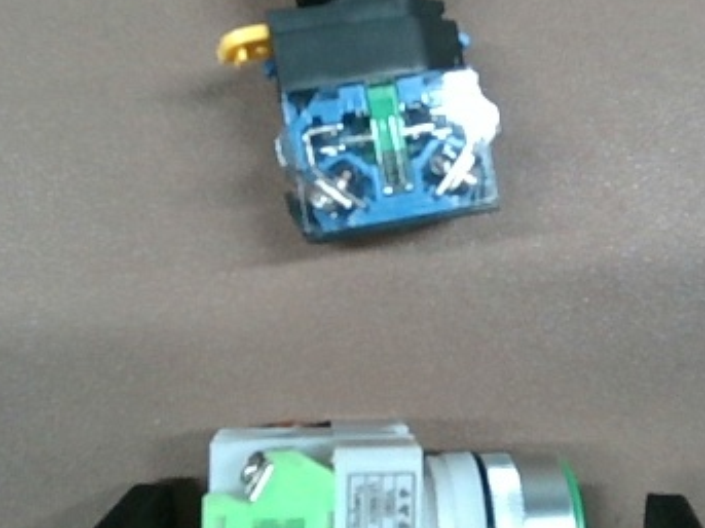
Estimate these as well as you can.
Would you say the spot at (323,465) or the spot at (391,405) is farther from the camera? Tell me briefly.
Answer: The spot at (391,405) sits farther back.
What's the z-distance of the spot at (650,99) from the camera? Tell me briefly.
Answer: 15.9 cm from the camera.
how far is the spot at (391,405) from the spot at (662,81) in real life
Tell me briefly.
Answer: Somewhere around 8.7 cm.
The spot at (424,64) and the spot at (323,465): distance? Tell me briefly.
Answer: About 6.6 cm.
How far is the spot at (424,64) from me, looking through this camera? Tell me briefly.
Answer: About 13.0 cm from the camera.
